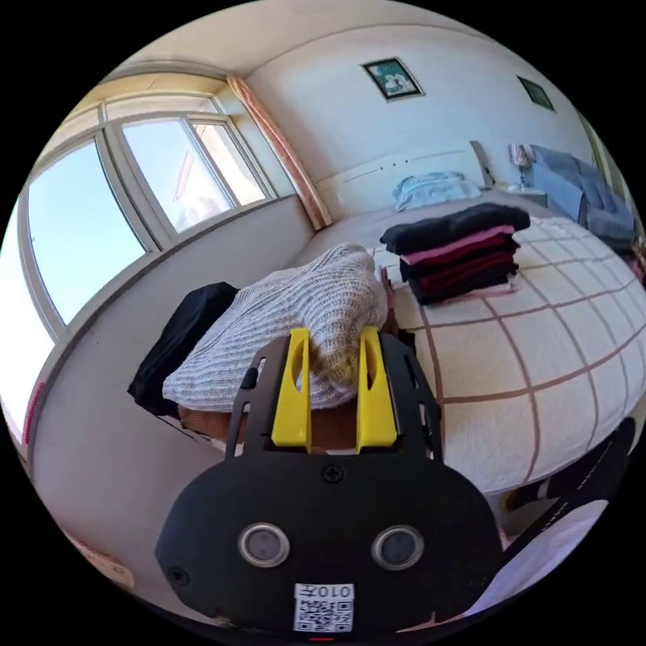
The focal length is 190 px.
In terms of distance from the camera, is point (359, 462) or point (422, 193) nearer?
point (359, 462)

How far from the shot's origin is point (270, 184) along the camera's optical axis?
1771mm

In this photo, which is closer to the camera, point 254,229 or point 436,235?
point 436,235

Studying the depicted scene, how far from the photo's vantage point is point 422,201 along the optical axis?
1.377 metres

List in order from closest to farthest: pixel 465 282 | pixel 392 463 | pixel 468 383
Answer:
pixel 392 463, pixel 468 383, pixel 465 282

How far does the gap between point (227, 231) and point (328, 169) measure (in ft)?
5.247

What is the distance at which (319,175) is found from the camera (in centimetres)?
186.6

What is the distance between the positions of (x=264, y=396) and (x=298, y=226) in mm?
2059

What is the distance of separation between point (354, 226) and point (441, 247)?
4.828 feet

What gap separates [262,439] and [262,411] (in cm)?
1.2

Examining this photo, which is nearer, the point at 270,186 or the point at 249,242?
the point at 249,242

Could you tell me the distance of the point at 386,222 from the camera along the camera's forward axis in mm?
1359

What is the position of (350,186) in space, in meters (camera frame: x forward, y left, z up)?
(1.871, -0.309, 1.707)

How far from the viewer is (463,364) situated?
13.82 inches

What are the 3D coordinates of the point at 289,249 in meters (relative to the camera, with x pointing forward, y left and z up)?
(1.625, 0.330, 0.737)

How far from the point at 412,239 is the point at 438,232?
0.232 ft

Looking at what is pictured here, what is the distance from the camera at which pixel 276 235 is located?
1.509m

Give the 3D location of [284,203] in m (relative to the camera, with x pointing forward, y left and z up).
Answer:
(1.658, 0.409, 1.288)

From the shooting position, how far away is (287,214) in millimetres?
1669

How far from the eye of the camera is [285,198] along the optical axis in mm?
1677

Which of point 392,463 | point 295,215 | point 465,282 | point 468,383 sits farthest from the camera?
point 295,215

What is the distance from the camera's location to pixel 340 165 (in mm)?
1730

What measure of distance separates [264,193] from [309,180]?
56.3 centimetres
